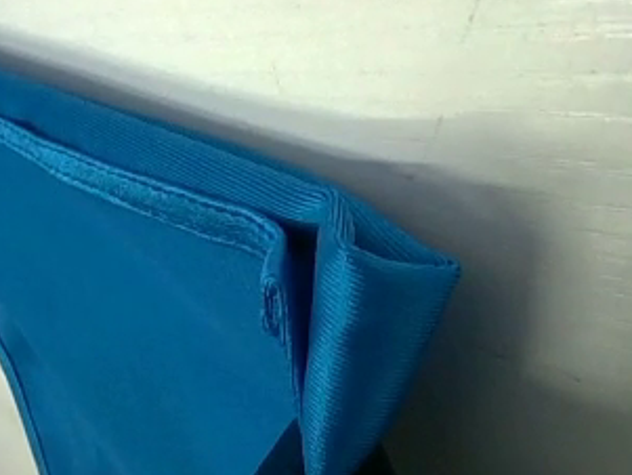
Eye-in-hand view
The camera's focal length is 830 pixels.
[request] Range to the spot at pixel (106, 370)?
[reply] 0.225 meters
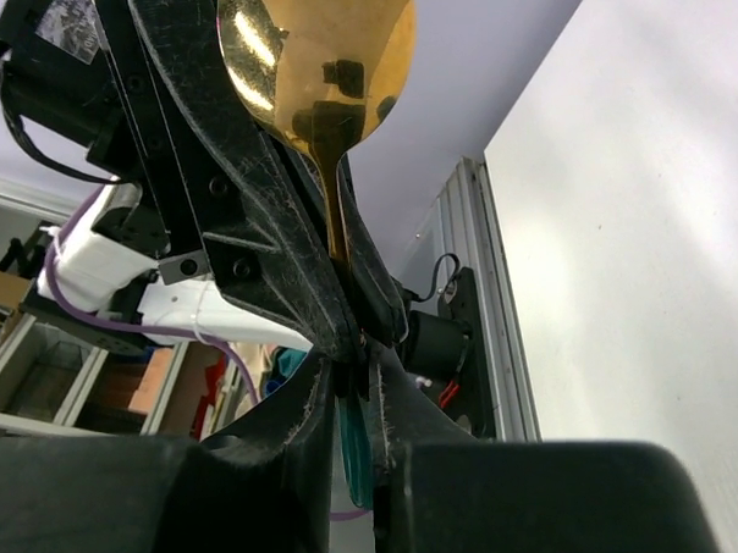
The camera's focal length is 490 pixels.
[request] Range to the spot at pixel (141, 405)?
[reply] 1.931 meters
